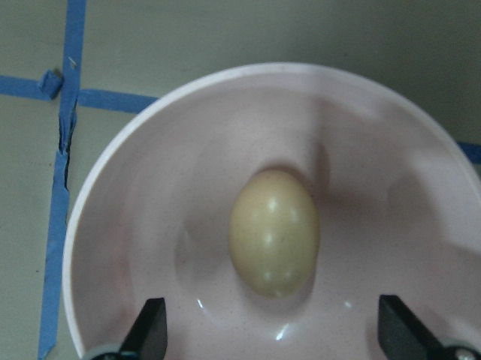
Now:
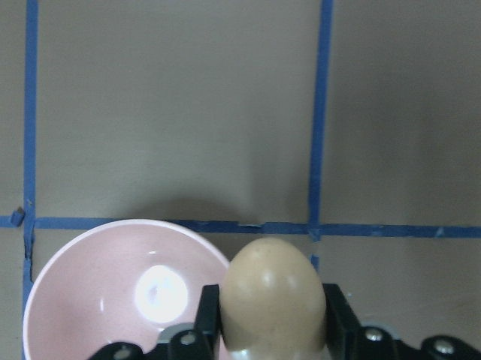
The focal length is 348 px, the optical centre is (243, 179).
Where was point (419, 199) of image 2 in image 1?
out of view
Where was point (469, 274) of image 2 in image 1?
out of view
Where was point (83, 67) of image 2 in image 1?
out of view
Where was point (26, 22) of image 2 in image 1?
out of view
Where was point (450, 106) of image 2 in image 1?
out of view
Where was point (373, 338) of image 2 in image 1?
on the gripper
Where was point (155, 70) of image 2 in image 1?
out of view
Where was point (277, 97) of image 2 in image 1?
out of view
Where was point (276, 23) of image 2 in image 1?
out of view
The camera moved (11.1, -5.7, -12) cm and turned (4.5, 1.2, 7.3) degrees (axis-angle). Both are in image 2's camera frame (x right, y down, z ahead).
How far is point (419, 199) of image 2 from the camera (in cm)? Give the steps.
In image 1: out of view, so can't triangulate
Depth: about 30.1 cm
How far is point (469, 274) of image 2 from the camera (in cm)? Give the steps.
In image 1: out of view, so can't triangulate
Depth: about 30.4 cm
